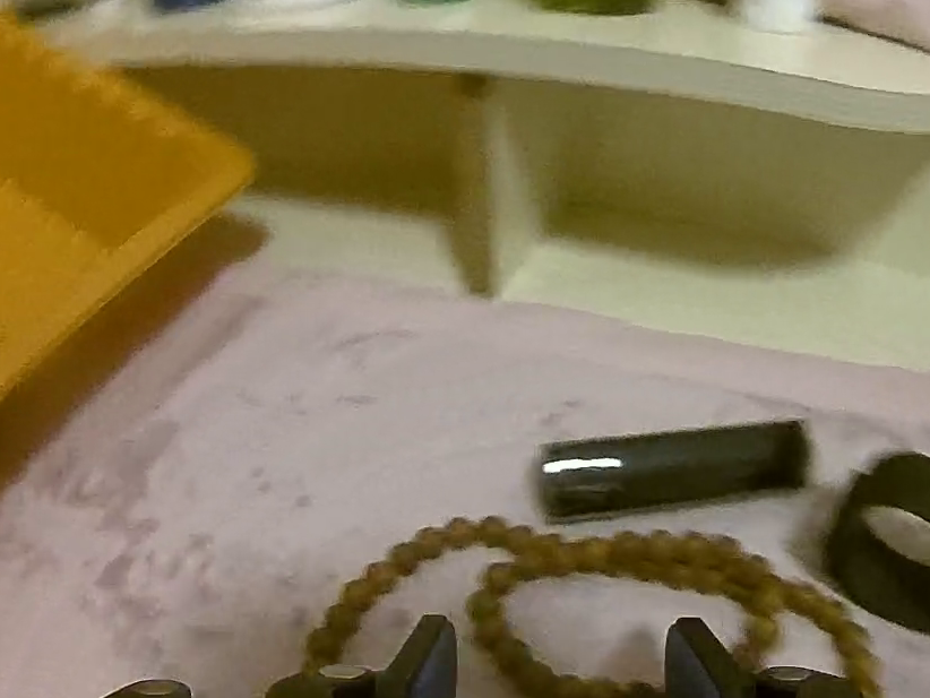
**Question:** please estimate depth for the black tube located at column 674, row 470
[millimeters]
**Answer:** Close to 219 millimeters.

**Question:** Planning a pinch grasp on the black tube located at column 674, row 470: how wide is it? [millimeters]
**Answer:** Around 20 millimeters across.

**Question:** Report the depth value at the pink cloth located at column 199, row 467. [millimeters]
**Answer:** The camera is 231 millimeters from the pink cloth located at column 199, row 467.

